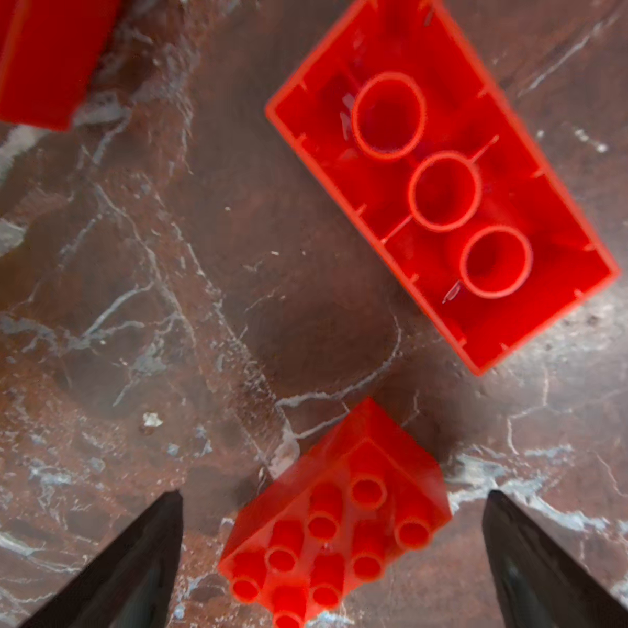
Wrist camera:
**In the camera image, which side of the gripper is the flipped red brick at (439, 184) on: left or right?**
right

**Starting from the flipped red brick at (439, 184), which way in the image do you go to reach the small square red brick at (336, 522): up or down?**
down

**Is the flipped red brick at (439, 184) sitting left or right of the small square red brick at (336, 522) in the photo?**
right

